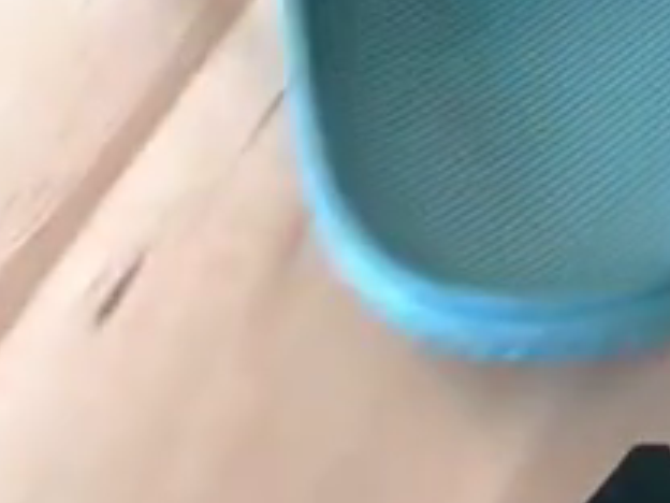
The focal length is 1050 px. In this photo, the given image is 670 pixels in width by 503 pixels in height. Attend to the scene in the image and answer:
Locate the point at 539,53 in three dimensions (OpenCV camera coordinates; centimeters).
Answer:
(3.3, -3.2, 16.7)

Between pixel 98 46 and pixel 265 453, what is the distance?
84 mm

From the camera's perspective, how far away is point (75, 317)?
19.7 centimetres

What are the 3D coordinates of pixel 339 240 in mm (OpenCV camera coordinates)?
(1, -2, 162)

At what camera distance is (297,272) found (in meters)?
0.192

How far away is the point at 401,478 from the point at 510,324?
40 mm

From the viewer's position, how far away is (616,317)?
5.88 inches

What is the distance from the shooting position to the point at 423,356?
0.600 ft

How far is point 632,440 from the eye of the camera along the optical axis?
0.171 m

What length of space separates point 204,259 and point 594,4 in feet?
0.267

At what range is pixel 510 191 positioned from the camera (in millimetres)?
160

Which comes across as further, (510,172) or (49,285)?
(49,285)

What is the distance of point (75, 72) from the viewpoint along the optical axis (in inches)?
8.36

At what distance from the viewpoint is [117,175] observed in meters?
0.204

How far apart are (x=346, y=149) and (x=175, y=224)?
0.045 m

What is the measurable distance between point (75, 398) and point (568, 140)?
9.5 centimetres

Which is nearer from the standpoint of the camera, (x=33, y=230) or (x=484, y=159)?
(x=484, y=159)

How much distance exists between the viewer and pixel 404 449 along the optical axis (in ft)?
0.585

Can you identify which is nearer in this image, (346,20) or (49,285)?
(346,20)

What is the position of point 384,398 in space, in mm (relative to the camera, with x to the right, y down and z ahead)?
(9, 25, 182)
